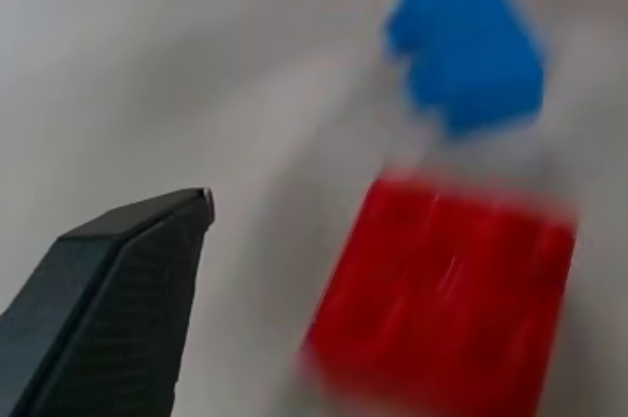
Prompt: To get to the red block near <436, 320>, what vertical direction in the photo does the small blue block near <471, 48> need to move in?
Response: down

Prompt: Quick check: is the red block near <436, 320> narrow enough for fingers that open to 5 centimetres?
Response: yes

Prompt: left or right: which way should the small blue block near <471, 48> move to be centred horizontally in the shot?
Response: left

